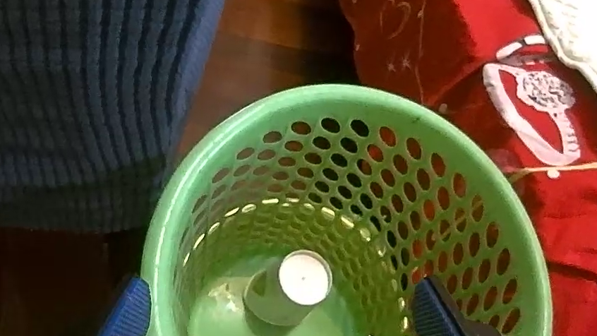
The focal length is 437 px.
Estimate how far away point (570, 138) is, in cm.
33.5
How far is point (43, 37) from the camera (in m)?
0.127
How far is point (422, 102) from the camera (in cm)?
50.6
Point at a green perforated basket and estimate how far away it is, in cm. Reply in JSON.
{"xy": [526, 277], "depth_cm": 26.5}
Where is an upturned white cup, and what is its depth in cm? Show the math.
Pixel: (290, 294)
Edge pixels: (268, 265), (309, 310)
Apparent size = sqrt((309 - 268)^2 + (310 - 265)^2) = 61 px
True size ≈ 5.6 cm
Depth = focal length * true size / apparent size = 437 * 5.6 / 61 = 40.1 cm
